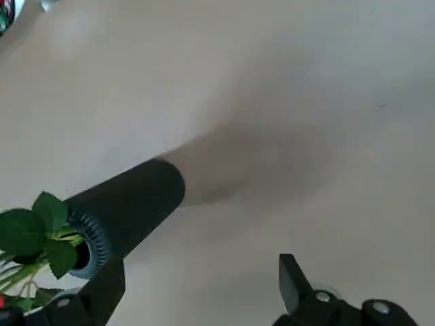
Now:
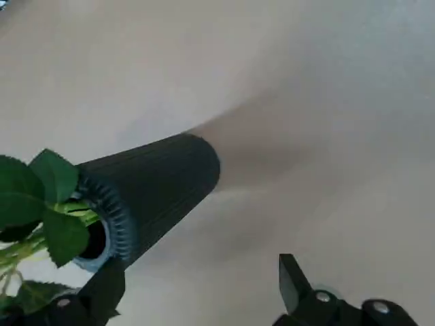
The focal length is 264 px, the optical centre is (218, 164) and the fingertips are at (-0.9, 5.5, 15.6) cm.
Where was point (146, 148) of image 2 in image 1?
[121, 177]
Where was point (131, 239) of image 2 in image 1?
[108, 254]
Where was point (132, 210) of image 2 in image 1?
[109, 233]
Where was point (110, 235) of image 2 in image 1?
[92, 252]
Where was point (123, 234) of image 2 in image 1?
[101, 251]
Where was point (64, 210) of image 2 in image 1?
[59, 236]
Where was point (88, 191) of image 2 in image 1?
[75, 221]
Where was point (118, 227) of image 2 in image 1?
[98, 247]
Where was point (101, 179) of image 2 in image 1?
[86, 211]
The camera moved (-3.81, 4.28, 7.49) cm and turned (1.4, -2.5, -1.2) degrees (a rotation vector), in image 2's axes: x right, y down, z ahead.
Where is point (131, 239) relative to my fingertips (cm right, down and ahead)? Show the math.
Same point in image 1: (108, 254)
Lens distortion: small, but there's too little parallax to triangulate reliably
Depth ≈ 18.1 cm
Right of the camera = (x − centre x) × depth ÷ focal length = (131 − 218) × 18.1 ÷ 264 = -6.0 cm
Down from the camera = (y − centre y) × depth ÷ focal length = (239 − 164) × 18.1 ÷ 264 = 5.1 cm
From the fingertips = (right, down, depth) − fingertips = (-6.0, 5.1, 18.1) − (-0.9, 5.5, 15.6) = (-5.1, -0.4, 2.5) cm
Is that point where the fingertips would close? no
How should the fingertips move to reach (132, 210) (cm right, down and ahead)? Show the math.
Same point in image 1: (109, 233)
Lens distortion: small, but there's too little parallax to triangulate reliably
Depth ≈ 18.1 cm
Right of the camera = (x − centre x) × depth ÷ focal length = (132 − 218) × 18.1 ÷ 264 = -5.9 cm
Down from the camera = (y − centre y) × depth ÷ focal length = (210 − 164) × 18.1 ÷ 264 = 3.2 cm
From the fingertips = (right, down, depth) − fingertips = (-5.9, 3.2, 18.1) − (-0.9, 5.5, 15.6) = (-5.0, -2.3, 2.5) cm
Is that point where the fingertips would close? no
